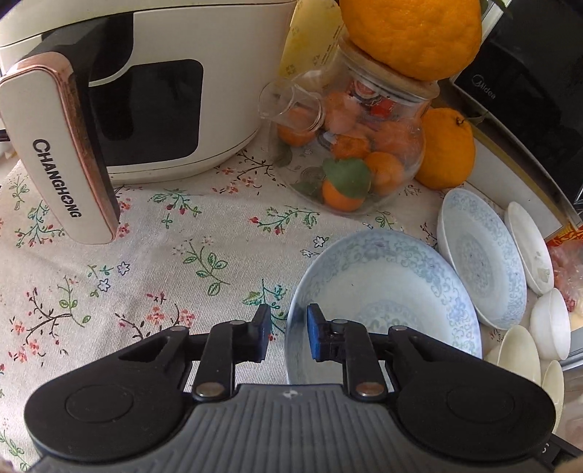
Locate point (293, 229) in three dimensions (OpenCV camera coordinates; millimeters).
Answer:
(3, -14, 199)

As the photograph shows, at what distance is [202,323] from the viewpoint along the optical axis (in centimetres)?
15.5

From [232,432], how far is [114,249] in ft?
0.515

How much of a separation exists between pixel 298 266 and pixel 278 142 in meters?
0.111

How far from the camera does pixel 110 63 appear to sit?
0.086 m

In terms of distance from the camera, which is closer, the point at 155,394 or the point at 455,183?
the point at 155,394

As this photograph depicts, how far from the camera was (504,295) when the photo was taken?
25.1 centimetres

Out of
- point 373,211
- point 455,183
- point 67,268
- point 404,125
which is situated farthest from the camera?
point 455,183

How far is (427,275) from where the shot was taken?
0.206 meters

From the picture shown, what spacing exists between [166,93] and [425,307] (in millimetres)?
242

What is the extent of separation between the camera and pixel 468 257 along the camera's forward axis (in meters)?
0.259

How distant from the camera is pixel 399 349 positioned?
79mm

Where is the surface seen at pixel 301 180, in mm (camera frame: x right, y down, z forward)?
(10, -54, 214)

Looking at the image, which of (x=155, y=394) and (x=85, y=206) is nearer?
(x=155, y=394)

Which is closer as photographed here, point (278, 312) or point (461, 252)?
point (278, 312)

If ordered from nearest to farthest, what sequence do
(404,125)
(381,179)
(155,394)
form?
(155,394) < (404,125) < (381,179)

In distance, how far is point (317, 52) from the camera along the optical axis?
0.702 ft

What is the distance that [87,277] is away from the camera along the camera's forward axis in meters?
0.142

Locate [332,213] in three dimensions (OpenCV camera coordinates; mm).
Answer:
(35, -27, 215)

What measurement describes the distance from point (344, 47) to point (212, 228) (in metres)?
0.151

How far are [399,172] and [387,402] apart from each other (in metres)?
0.201

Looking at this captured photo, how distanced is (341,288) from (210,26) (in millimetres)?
180

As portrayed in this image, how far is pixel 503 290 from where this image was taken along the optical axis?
0.256 metres
